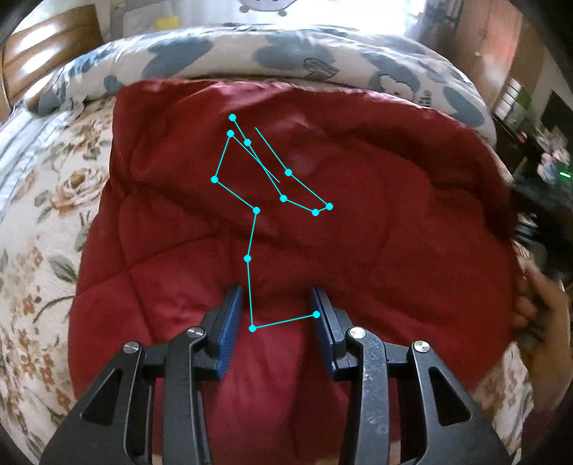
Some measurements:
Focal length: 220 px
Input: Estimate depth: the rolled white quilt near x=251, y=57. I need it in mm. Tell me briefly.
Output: Maybe 453 mm.
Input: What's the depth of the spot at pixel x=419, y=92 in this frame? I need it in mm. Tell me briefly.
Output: That's 509 mm.
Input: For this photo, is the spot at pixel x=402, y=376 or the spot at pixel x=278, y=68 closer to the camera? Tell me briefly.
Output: The nearer one is the spot at pixel x=402, y=376.
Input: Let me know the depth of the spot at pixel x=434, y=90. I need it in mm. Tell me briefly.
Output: About 504 mm from the camera.
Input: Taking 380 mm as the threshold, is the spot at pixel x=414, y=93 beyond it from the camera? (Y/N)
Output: Y
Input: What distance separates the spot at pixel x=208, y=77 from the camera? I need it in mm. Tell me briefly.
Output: I'd say 497 mm.
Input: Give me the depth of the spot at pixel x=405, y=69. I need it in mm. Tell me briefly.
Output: 485 mm, roughly.
